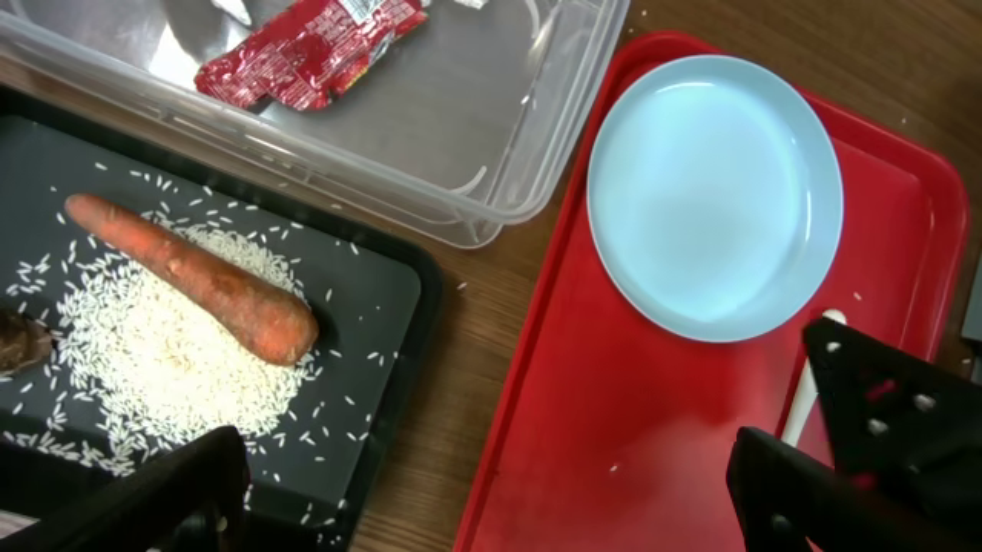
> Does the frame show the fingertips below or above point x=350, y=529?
above
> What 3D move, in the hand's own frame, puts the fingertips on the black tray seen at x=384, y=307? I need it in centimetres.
left: 6.4 centimetres, down: 7.5 centimetres and forward: 18.8 centimetres
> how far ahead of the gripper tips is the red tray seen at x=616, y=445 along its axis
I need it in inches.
6.8 inches
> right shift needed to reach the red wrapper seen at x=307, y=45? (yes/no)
no
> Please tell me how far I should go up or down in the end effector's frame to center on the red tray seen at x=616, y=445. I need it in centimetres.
down: 16.9 centimetres
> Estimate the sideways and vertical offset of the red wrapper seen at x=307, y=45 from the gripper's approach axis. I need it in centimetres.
left: 10.2 centimetres and up: 6.7 centimetres
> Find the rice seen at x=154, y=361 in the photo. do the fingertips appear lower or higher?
lower
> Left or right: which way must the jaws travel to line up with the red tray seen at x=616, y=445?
right
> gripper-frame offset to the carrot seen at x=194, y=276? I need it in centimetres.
left: 15.0 centimetres, down: 3.8 centimetres and forward: 15.4 centimetres
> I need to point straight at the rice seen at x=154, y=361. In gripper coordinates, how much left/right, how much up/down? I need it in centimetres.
left: 18.5 centimetres and down: 8.8 centimetres
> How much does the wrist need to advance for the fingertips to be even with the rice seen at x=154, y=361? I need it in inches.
6.0 inches
